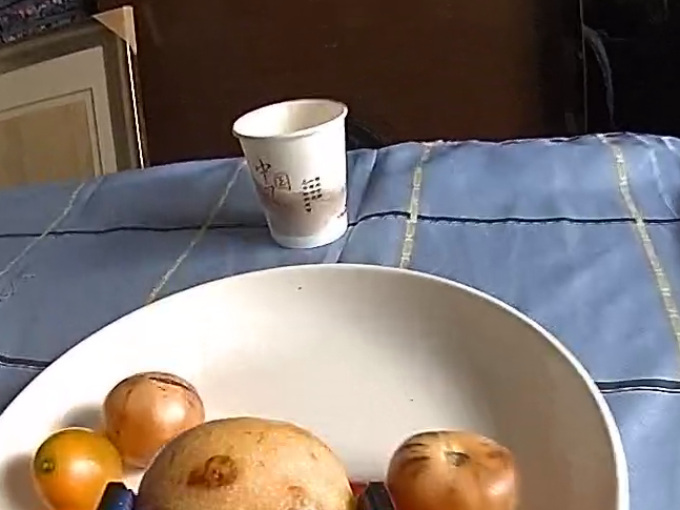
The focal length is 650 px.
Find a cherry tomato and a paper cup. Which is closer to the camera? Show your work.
Cherry tomato: pixel (73, 466), depth: about 24.0 cm
Paper cup: pixel (294, 143), depth: about 37.3 cm
Depths: 24.0 < 37.3
Answer: cherry tomato
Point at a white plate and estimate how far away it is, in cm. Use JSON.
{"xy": [370, 357], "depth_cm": 30.4}
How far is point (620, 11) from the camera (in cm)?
84.2
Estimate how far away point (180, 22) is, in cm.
117.9
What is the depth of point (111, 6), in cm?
119.7
